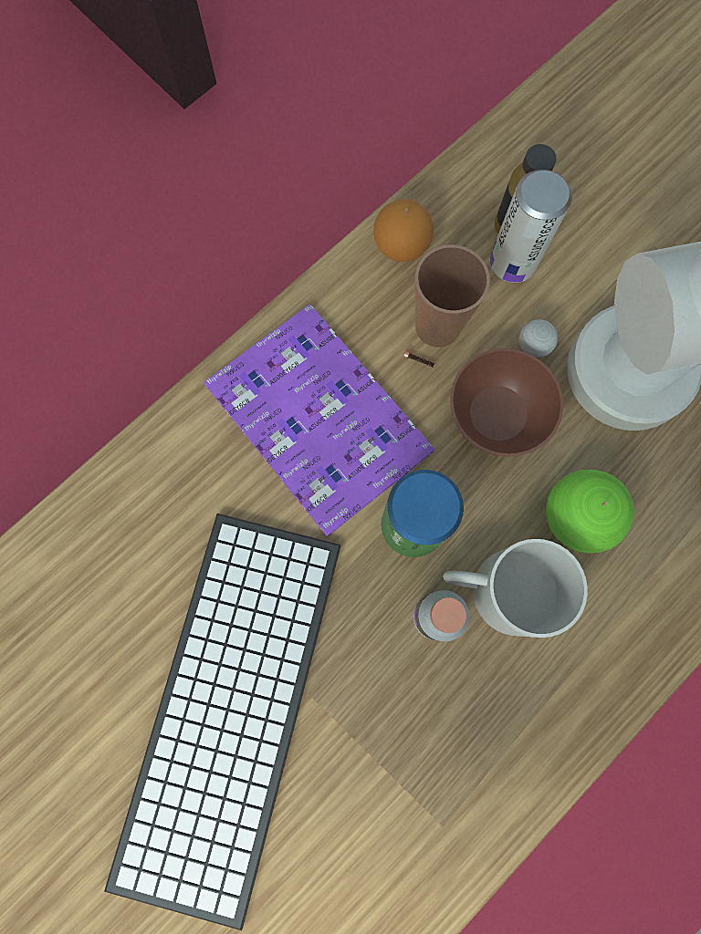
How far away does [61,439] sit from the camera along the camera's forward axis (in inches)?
63.79

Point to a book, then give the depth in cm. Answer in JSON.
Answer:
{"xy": [319, 419], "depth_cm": 74.1}

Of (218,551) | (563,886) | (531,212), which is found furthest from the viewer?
(563,886)

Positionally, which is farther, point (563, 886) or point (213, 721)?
point (563, 886)

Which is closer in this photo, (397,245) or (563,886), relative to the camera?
(397,245)

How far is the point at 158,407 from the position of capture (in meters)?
0.754

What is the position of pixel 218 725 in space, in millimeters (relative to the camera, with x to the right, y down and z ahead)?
(-125, 245, 668)

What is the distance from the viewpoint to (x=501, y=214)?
2.529 ft

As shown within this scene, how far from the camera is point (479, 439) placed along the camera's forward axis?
734mm

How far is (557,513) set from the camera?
674 mm

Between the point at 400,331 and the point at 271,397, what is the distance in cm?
15.9

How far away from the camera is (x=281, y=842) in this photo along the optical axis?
2.171ft

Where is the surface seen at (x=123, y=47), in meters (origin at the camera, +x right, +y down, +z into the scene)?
(-0.585, -1.081, 1.822)

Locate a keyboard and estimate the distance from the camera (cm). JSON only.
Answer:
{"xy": [224, 723], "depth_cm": 67.1}

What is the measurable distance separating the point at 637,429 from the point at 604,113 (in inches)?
15.37

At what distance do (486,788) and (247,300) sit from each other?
130.0 cm

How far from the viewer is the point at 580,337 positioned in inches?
29.01

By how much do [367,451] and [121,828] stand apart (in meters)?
0.430

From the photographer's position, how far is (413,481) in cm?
61.1
